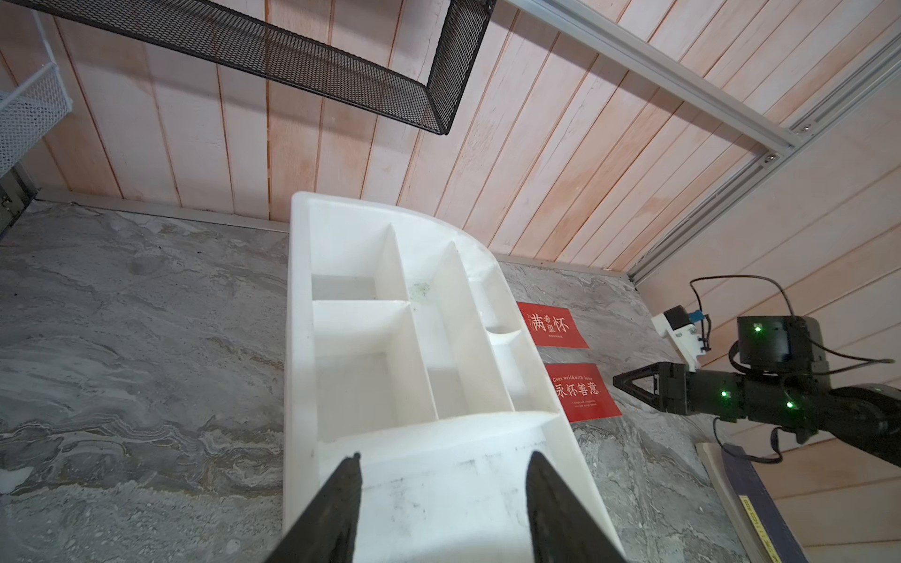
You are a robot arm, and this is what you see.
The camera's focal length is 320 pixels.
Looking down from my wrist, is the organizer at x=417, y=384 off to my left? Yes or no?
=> yes
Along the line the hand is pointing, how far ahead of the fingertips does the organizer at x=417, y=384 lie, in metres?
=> 0.062 m
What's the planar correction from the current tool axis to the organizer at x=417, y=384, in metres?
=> left by 0.013 m, down by 0.027 m
